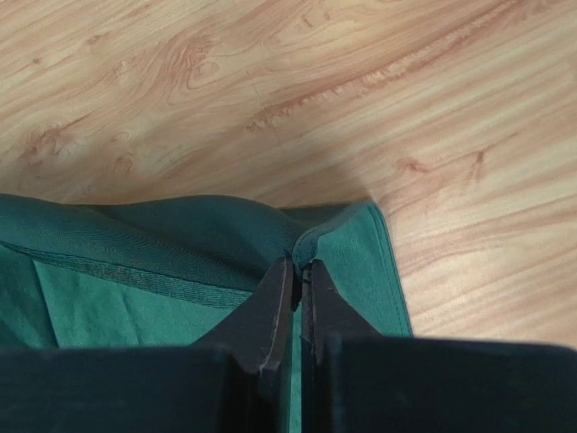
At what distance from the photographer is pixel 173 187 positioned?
0.945 ft

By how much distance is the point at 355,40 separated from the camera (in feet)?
0.866

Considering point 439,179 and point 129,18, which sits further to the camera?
point 129,18

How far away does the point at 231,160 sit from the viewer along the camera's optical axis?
0.281m

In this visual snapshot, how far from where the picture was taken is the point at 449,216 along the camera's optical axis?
10.37 inches

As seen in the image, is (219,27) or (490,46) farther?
(219,27)

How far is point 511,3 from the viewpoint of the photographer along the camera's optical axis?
0.818ft

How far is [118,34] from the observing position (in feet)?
0.938

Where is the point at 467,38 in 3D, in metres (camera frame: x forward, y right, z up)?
(0.255, 0.106, 0.105)

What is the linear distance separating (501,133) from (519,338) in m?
0.125

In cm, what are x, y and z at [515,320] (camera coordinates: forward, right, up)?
(26.2, 13.9, -6.4)

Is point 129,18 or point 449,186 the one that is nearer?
point 449,186

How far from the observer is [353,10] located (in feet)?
0.863

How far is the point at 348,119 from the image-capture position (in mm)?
268

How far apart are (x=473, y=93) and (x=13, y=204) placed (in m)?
0.266

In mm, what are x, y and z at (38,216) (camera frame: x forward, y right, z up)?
(229, -131, 0)

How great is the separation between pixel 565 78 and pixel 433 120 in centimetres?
7.8

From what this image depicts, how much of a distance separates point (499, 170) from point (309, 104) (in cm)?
12.2

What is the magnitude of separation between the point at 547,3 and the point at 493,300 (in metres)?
0.177

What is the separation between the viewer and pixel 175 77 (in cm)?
28.2

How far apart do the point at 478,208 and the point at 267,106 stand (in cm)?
14.4
